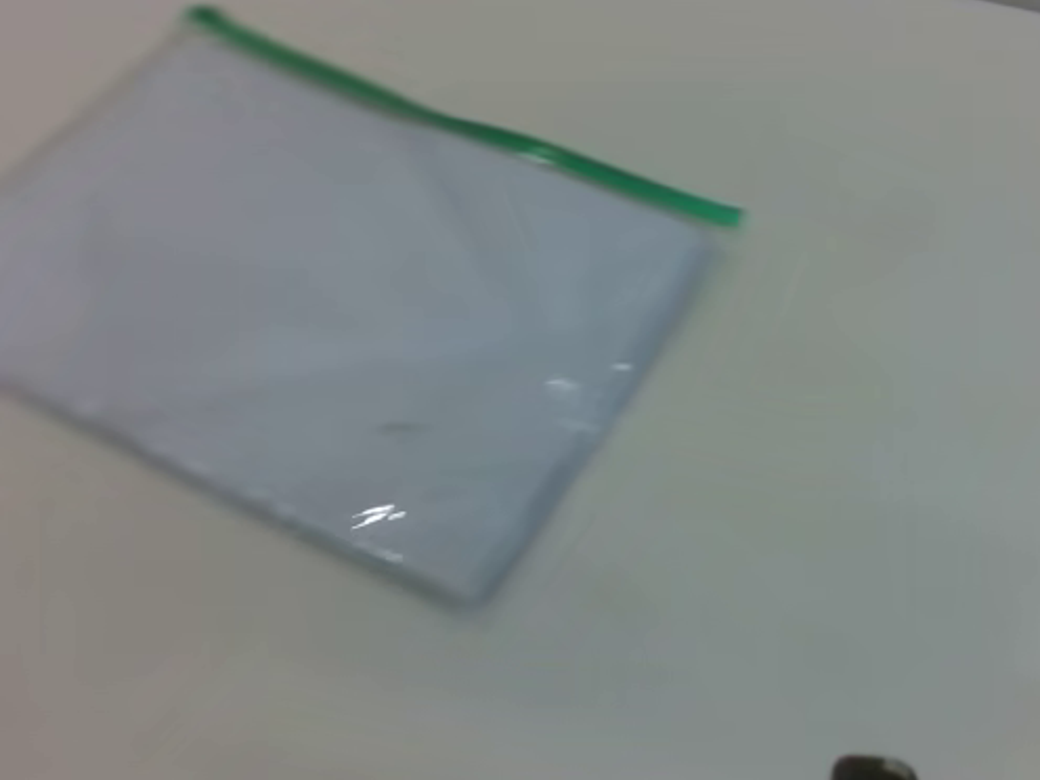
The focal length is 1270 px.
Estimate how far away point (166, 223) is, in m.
0.589
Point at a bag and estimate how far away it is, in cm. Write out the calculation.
Position in the image: (334, 340)
Edge pixels: (39, 153), (616, 418)
Apparent size = √((616 - 39)² + (418 - 153)²) = 635 px
Actual size ≈ 30.5 cm
Distance from the camera = focal length × actual size / apparent size = 1270 × 30.5 / 635 = 61.0 cm
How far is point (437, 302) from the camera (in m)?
0.577
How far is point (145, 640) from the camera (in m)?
0.486
